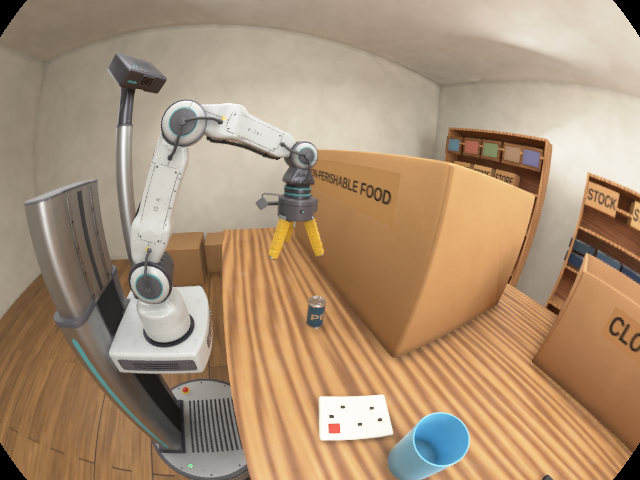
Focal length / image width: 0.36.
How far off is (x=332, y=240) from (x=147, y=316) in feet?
2.59

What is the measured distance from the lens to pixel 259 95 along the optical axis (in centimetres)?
226.4

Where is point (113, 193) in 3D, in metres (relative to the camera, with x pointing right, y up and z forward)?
(-2.545, 0.573, 1.959)

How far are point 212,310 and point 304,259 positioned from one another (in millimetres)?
1134

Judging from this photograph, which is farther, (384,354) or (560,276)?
(560,276)

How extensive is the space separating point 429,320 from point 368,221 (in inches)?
15.10

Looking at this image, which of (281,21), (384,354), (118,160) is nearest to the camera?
(118,160)

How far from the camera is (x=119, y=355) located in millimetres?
350

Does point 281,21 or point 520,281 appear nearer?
point 281,21

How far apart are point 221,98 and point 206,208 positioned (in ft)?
4.41

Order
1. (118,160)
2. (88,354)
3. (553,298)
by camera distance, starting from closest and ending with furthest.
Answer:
(88,354) < (118,160) < (553,298)

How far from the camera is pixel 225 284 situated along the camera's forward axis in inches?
37.36

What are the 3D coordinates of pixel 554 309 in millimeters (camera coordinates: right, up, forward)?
(2579, -764, 1469)

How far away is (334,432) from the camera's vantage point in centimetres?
39.3

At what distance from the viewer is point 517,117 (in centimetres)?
194.2

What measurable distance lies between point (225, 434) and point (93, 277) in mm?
834

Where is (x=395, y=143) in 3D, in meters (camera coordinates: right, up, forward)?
(1.165, 1.489, 3.179)

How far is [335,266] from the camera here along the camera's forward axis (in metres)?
1.01

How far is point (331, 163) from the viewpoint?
986mm

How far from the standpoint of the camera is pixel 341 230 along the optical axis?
3.078 ft

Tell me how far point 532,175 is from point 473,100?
5.479 feet

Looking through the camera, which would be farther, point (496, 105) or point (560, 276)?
point (496, 105)

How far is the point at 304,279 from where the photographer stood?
1072 millimetres
